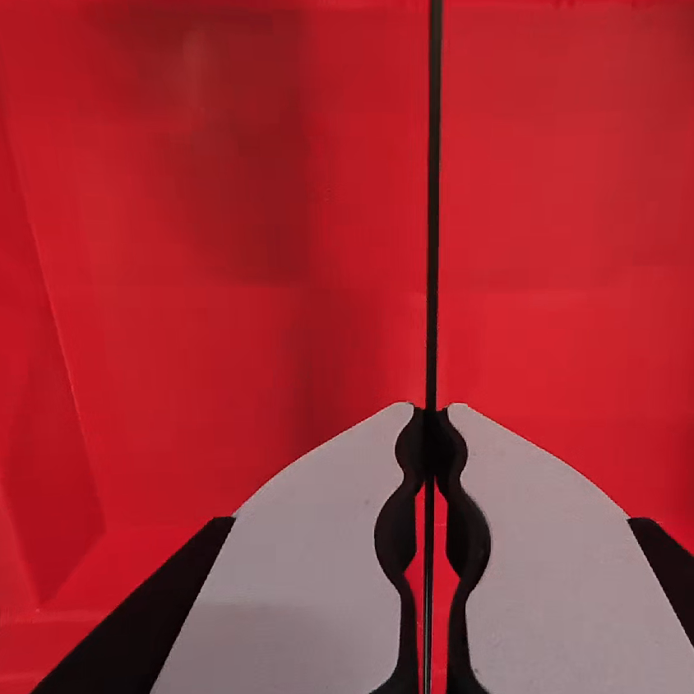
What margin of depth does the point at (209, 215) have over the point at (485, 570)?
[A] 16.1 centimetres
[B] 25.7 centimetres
A

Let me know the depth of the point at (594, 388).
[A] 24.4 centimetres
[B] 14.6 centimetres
A

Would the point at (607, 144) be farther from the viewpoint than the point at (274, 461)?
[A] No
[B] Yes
A

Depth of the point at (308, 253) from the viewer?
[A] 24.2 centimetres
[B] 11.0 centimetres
A

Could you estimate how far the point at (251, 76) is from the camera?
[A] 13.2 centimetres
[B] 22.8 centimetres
B

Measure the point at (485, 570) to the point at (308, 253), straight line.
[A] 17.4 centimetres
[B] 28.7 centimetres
A

